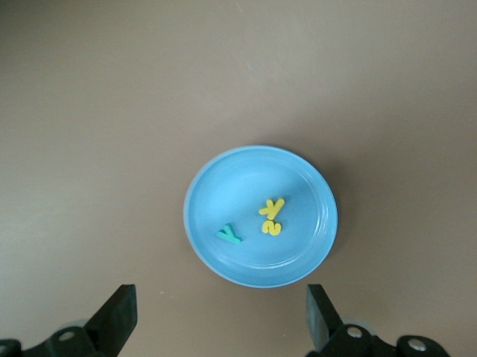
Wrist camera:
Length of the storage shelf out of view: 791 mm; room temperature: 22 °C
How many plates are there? There is one plate.
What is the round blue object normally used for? Serving or holding food
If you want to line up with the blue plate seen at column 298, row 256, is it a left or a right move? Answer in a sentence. Aligning the TCP with the blue plate seen at column 298, row 256 requires a shift to the right.
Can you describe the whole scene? A round blue plate sits on a plain beige-brown surface with a few small yellow and teal letter-like pieces on it. Two dark gripper fingers show at the bottom edge of the photo.
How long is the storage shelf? 791 mm
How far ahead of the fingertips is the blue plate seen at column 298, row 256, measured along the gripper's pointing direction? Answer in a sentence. For the fingertips to be even with the blue plate seen at column 298, row 256, the arm must advance 22 centimeters.
